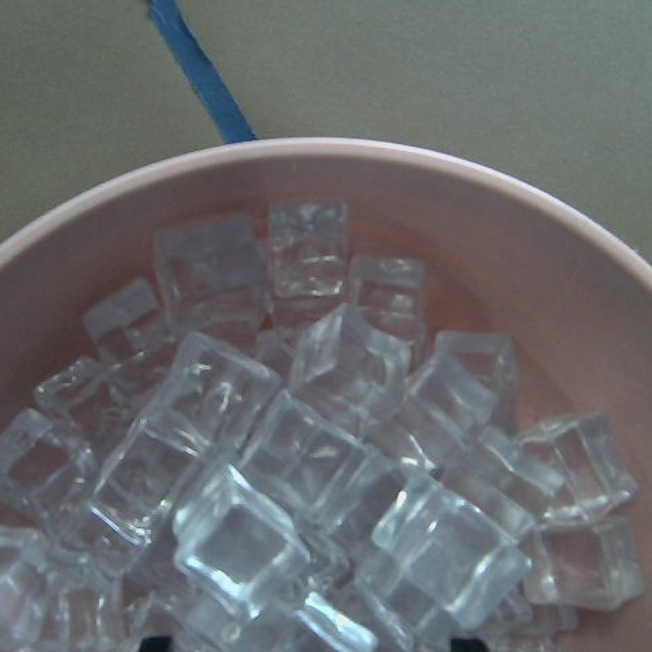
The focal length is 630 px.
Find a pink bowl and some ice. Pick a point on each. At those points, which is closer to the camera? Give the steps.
Pink bowl: pixel (522, 265), depth ≈ 14.6 cm
Ice: pixel (586, 564), depth ≈ 16.6 cm
Comparison: 14.6 < 16.6
Answer: pink bowl
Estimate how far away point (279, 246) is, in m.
0.15
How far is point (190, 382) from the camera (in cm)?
15.9
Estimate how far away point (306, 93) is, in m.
0.22
